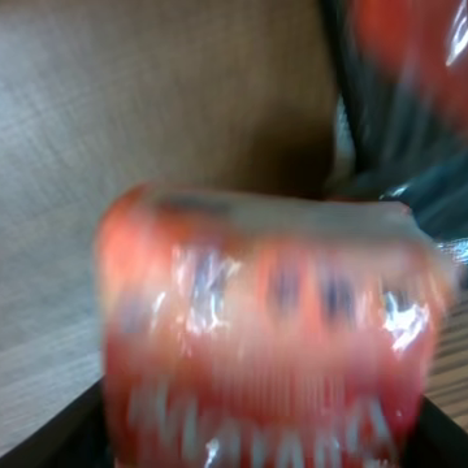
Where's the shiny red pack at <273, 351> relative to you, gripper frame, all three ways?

Right 0.4 centimetres; up 2.9 centimetres; back 2.1 centimetres

